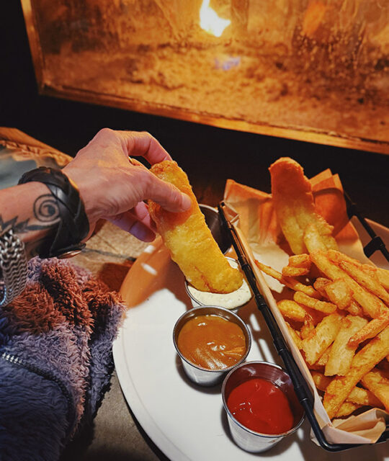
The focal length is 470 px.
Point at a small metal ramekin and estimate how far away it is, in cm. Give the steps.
Pixel: (277, 380)
Endpoints: (260, 361), (260, 451)
Span in the image = 451 − 361 = 90 px
Real span ≈ 6.7 cm
Distance from the camera = focal length × real span ÷ span in the image = 470 × 6.7 ÷ 90 = 35.0 cm
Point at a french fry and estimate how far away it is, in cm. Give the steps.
Pixel: (354, 287)
Endpoints: (312, 252), (380, 312)
Span in the image = √((380 − 312)² + (312 − 252)²) = 91 px
Real span ≈ 7.3 cm
Distance from the camera = focal length × real span ÷ span in the image = 470 × 7.3 ÷ 91 = 37.7 cm
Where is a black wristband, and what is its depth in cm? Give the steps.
Pixel: (66, 212)
Endpoints: (50, 168), (73, 255)
Span in the image = √((73 − 50)² + (255 − 168)²) = 90 px
Real span ≈ 6.3 cm
Distance from the camera = focal length × real span ÷ span in the image = 470 × 6.3 ÷ 90 = 32.9 cm
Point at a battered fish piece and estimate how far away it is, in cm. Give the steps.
Pixel: (191, 238)
Endpoints: (154, 166), (220, 292)
Span in the image = √((220 − 154)² + (292 − 166)²) = 142 px
Real span ≈ 12.9 cm
Distance from the camera = focal length × real span ÷ span in the image = 470 × 12.9 ÷ 142 = 42.7 cm
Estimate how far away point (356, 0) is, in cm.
57.1
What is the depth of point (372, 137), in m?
0.63
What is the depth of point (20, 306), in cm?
36.1
